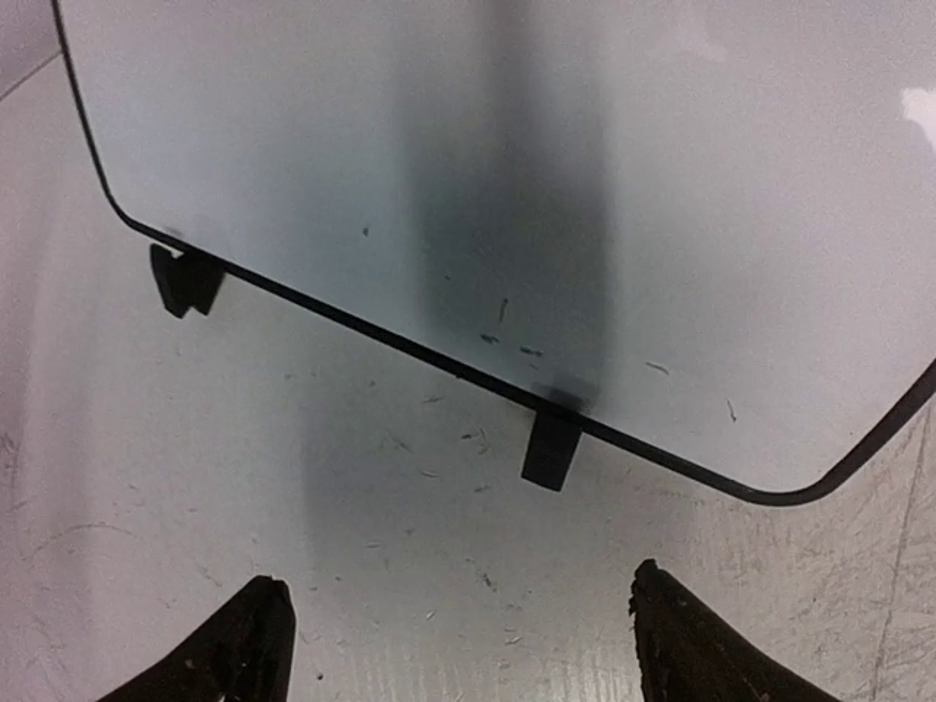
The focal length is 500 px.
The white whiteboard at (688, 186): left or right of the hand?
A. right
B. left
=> A
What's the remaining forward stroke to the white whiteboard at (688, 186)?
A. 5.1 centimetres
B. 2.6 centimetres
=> B
